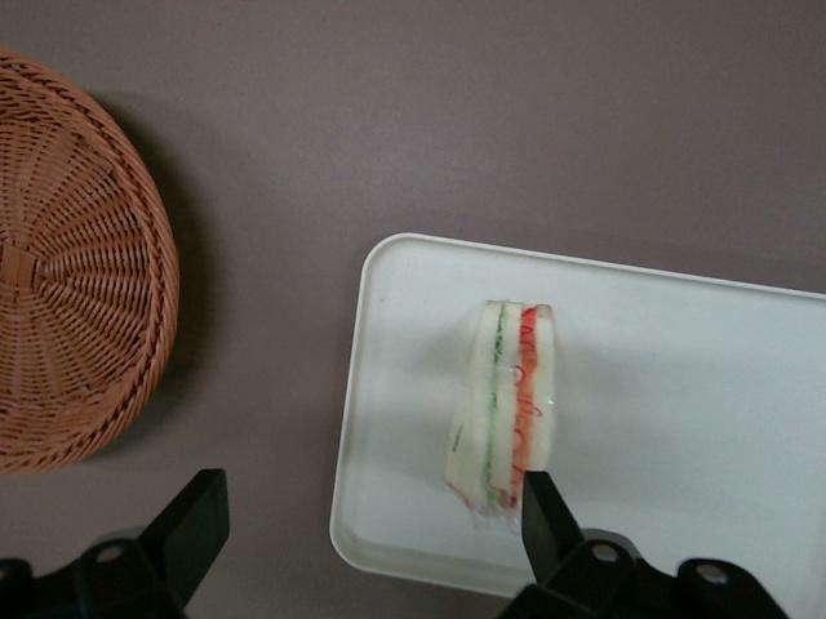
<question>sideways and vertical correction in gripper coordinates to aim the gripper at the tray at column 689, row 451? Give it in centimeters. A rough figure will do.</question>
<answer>22 right and 8 down</answer>
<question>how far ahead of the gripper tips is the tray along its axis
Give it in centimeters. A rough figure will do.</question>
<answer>20</answer>
